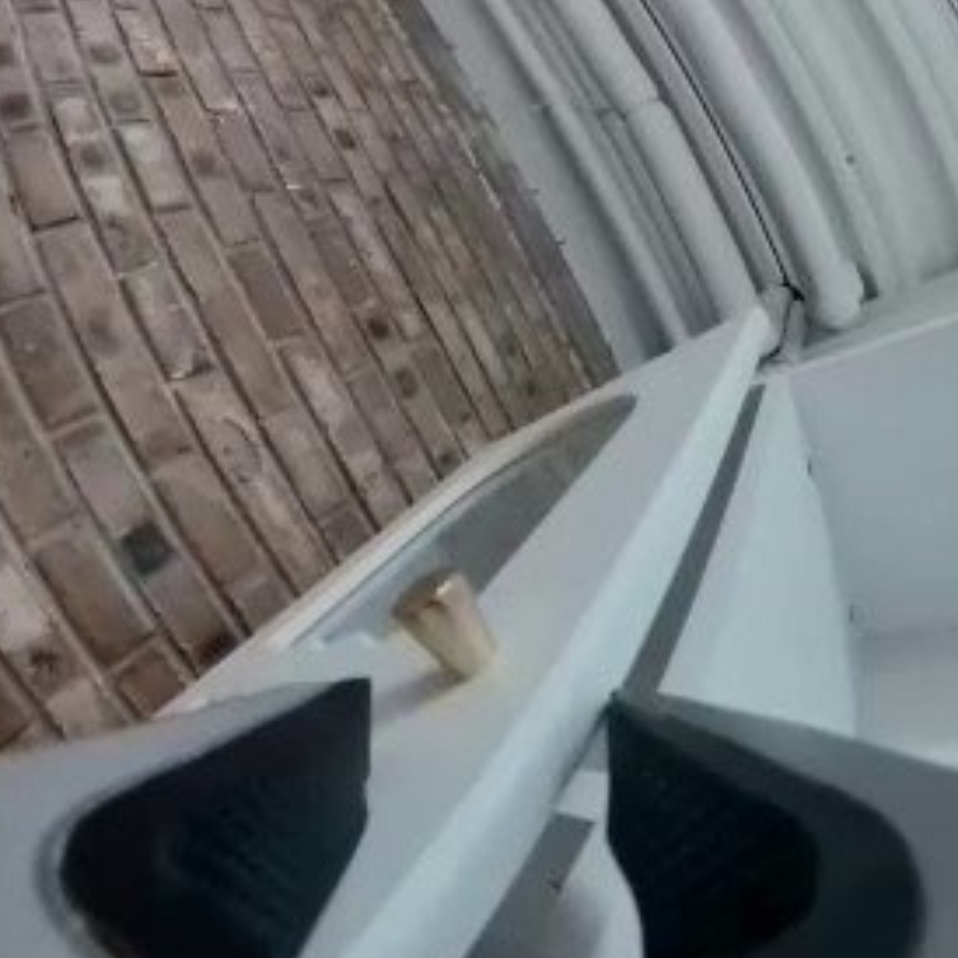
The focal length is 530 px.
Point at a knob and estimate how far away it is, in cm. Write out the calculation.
Location: (442, 631)
Endpoints: (414, 585), (490, 662)
Apparent size = sqrt((490 - 414)^2 + (662 - 585)^2) = 108 px
Physical size: about 2.4 cm
Depth = focal length * physical size / apparent size = 530 * 2.4 / 108 = 11.8 cm
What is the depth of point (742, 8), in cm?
92.8
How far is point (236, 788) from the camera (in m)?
0.061
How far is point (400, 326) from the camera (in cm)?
66.3
